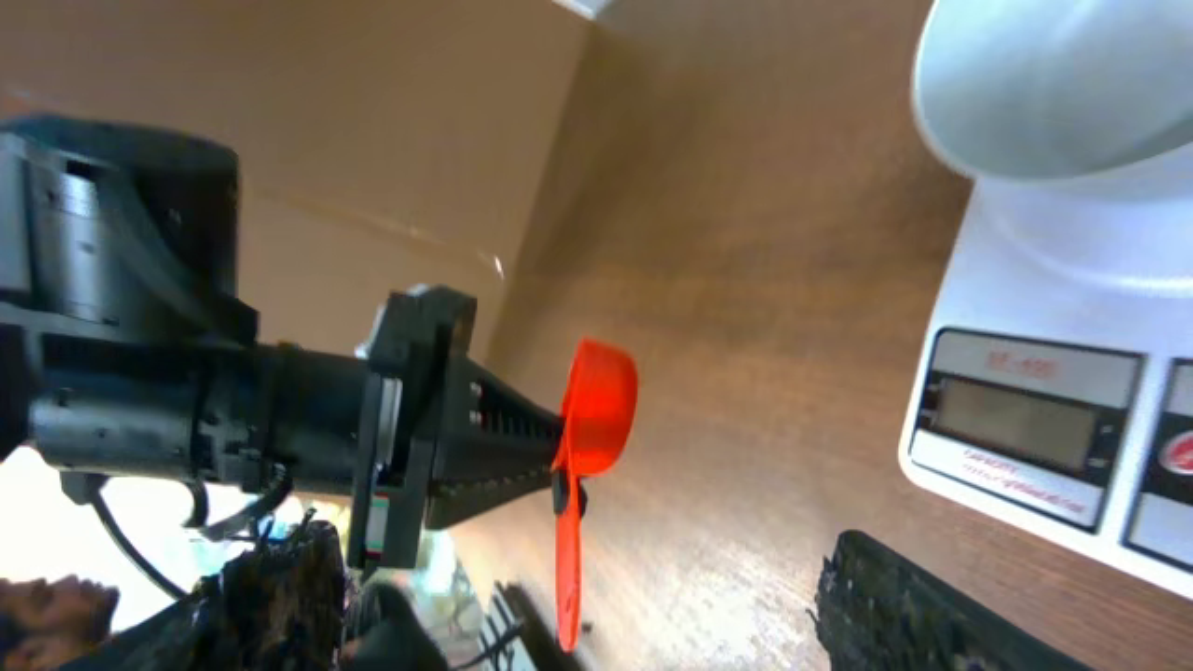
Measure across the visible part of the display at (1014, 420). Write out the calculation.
Real size ≈ 2.0 cm
Opposite edges: (1007, 450), (1021, 394)
Size in the image = √((1021 - 1007)² + (450 - 394)²) = 58 px
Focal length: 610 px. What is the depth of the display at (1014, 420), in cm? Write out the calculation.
Depth = focal length × real size / size in the image = 610 × 2.0 / 58 = 21.0 cm
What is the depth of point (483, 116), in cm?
90.6
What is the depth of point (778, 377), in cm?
34.5
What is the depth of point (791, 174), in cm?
38.8
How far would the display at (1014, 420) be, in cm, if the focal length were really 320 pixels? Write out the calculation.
Depth = focal length × real size / size in the image = 320 × 2.0 / 58 = 11.0 cm
